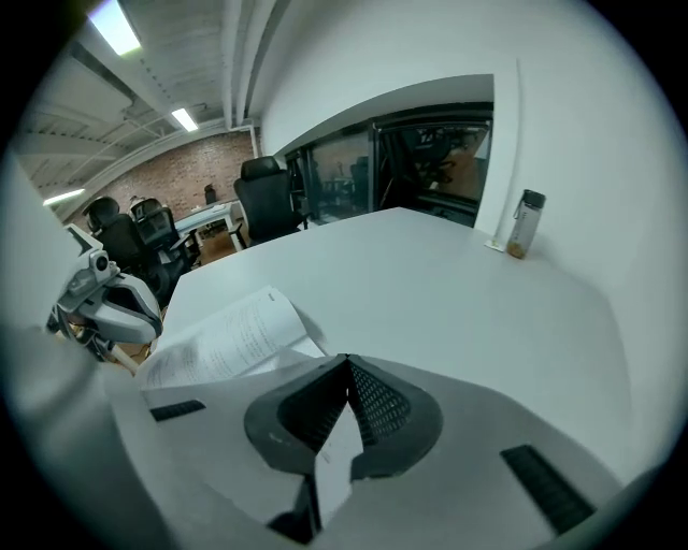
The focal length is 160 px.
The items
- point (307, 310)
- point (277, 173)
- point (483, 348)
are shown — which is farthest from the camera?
point (277, 173)

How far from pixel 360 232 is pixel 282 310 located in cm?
38.7

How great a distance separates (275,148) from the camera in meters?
2.075

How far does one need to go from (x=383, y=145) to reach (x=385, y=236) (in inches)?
41.58

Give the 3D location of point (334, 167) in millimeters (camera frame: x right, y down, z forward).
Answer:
(-152, -1272, 1669)

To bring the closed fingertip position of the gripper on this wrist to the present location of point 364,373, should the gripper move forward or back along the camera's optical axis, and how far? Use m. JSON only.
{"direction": "back", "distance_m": 0.020}

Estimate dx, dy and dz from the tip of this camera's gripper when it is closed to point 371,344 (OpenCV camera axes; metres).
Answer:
(0.037, 0.035, 0.095)

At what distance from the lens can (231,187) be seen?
300.7 centimetres

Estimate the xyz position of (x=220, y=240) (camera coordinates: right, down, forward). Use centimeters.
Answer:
(-269.6, -78.3, 289.9)

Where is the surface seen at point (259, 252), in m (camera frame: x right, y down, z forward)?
(-0.271, -0.073, 0.460)

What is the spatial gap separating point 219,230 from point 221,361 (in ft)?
13.845

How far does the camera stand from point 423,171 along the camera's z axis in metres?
1.267

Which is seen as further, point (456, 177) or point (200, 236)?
point (200, 236)

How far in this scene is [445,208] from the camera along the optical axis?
1.233 meters

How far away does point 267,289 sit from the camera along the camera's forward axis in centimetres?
30.6

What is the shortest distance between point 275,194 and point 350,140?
877 mm

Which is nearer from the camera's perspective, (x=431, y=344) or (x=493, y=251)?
(x=431, y=344)

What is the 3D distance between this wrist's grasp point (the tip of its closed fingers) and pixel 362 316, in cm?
13.9

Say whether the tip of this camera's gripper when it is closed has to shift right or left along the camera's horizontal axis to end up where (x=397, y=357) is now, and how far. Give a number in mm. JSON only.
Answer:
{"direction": "right", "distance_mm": 67}

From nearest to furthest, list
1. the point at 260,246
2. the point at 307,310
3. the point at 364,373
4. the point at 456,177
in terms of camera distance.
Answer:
the point at 364,373 → the point at 307,310 → the point at 260,246 → the point at 456,177

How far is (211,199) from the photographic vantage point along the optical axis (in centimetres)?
267.7

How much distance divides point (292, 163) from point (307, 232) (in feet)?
8.759

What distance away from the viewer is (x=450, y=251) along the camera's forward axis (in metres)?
0.389

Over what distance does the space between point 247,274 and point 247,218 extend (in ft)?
3.985

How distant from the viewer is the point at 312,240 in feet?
1.646

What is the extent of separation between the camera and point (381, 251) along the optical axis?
1.336 feet

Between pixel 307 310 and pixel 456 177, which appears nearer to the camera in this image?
pixel 307 310
